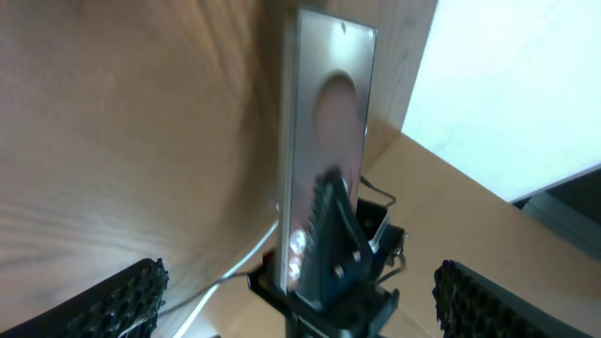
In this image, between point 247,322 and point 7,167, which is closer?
point 7,167

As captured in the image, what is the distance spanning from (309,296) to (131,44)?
18.2 cm

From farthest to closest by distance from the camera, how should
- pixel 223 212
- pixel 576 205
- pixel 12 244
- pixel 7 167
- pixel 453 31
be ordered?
pixel 576 205, pixel 453 31, pixel 223 212, pixel 12 244, pixel 7 167

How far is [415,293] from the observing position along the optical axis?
81.1 centimetres

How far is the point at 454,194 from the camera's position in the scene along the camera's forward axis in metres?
0.874

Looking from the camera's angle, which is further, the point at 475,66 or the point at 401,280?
the point at 401,280

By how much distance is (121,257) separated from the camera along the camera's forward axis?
0.283m

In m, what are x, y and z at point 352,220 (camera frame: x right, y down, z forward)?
(0.033, 0.034, 0.203)

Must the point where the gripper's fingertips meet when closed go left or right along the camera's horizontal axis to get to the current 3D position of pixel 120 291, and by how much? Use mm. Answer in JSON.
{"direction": "left", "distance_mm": 43}

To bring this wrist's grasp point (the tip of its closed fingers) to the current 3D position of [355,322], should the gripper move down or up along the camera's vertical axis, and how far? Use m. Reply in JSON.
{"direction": "down", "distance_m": 0.061}

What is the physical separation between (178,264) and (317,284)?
0.256 metres

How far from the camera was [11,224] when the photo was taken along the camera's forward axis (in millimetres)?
182

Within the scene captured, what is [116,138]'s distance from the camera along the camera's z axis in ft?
0.653

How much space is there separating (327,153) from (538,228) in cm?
88.4

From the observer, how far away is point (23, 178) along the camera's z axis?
0.169m

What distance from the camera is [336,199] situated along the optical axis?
195mm

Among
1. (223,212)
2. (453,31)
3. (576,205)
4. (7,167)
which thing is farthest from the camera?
(576,205)

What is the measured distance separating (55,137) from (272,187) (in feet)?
1.006

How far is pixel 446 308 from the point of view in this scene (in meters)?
0.090

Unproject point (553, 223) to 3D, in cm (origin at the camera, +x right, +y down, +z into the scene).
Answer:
(66.6, 14.5, 80.2)

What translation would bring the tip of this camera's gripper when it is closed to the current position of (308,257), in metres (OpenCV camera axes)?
(0.004, 0.023, 0.100)

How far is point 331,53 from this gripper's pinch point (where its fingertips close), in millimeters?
122

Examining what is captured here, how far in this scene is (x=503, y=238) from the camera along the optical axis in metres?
0.812

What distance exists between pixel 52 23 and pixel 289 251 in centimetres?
16.7

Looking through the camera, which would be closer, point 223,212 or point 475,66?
point 223,212

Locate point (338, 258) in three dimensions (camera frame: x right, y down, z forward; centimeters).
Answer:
(2.3, 5.9, 20.2)

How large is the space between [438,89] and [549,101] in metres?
0.219
